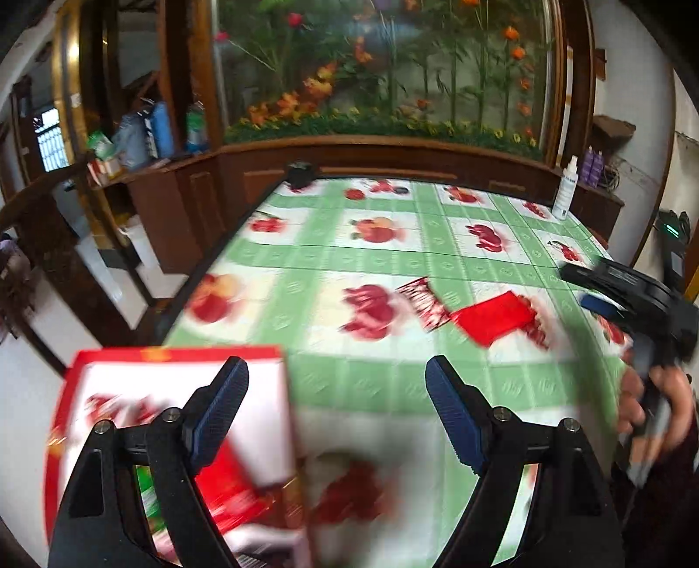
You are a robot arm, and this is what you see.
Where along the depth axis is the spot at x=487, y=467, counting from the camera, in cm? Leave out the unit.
5.2
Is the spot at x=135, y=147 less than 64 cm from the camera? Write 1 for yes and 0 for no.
0
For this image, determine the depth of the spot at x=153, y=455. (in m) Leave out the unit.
0.050
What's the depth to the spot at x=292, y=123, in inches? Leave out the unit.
44.5
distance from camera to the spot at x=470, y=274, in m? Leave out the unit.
0.353
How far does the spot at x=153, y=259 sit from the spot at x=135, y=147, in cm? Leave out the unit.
80.5
